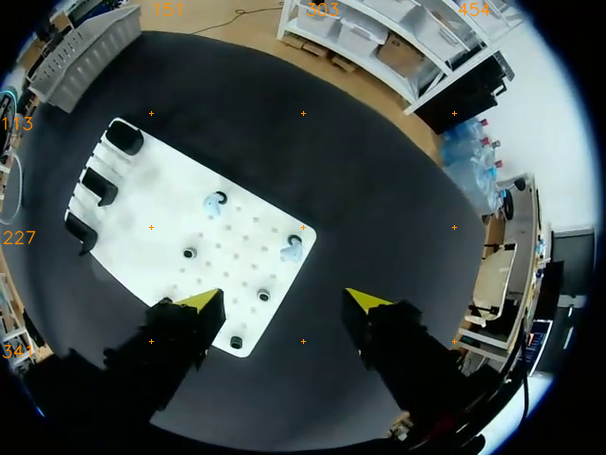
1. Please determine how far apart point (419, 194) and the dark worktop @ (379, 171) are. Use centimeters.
7.5 cm
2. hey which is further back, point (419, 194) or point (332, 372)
point (419, 194)
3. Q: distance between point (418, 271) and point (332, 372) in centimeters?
17.7 cm
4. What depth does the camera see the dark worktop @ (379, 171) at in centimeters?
22.7 cm
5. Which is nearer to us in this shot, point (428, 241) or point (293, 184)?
point (293, 184)
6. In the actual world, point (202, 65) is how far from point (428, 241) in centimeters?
40.1 cm
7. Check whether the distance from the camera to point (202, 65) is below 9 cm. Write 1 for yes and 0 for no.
0
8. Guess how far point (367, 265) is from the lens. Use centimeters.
21.5 cm
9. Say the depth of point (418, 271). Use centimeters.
23.1 cm
